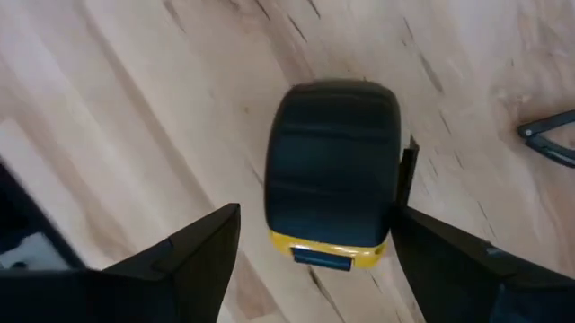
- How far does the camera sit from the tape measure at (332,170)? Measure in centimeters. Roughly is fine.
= 10
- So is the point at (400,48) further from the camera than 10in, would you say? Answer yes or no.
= no
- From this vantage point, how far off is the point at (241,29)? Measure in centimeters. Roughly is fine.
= 16
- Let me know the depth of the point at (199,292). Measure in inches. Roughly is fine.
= 3
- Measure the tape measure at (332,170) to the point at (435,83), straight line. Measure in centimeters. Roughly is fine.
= 9
